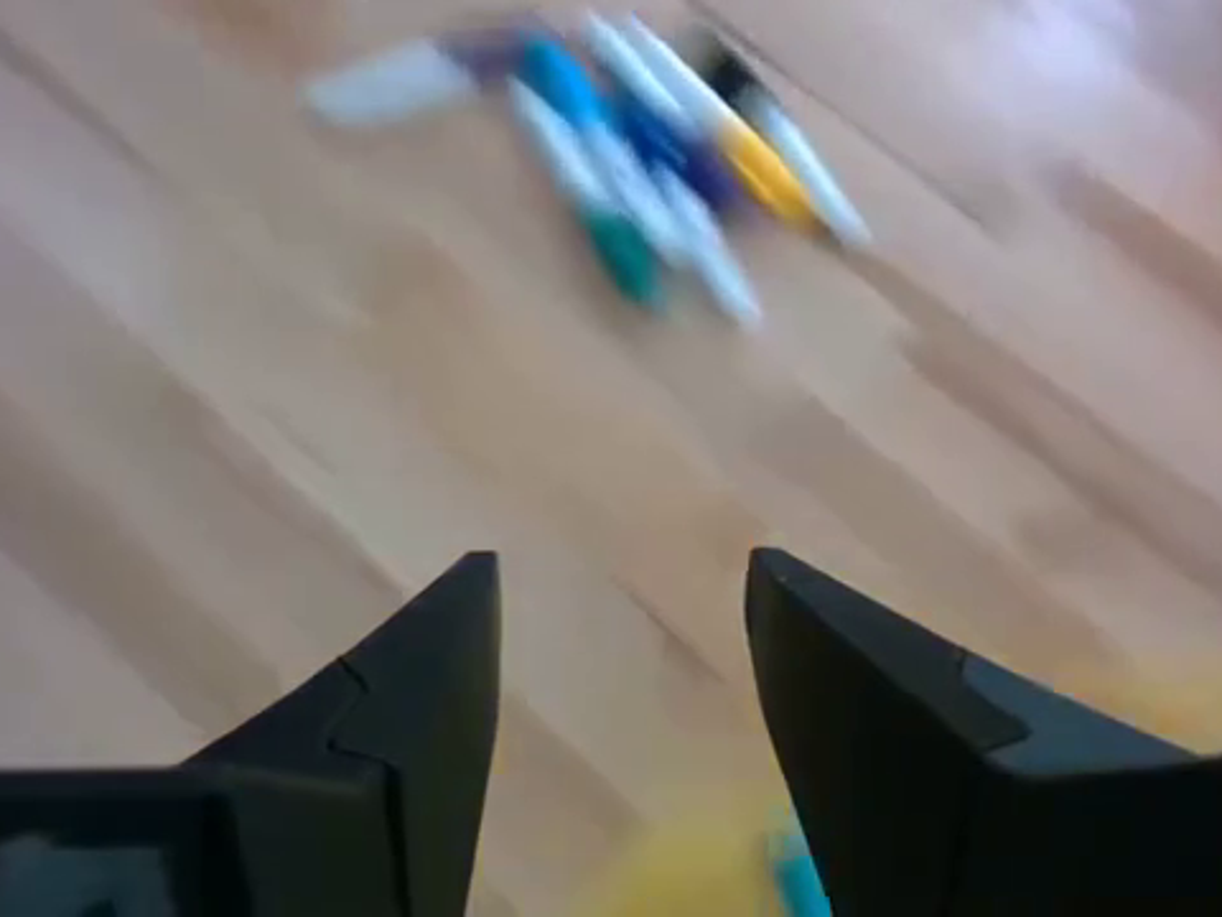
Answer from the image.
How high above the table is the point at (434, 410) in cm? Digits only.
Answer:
0.0
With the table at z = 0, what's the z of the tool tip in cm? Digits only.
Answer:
15.1
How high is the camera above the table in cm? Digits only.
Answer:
26.2
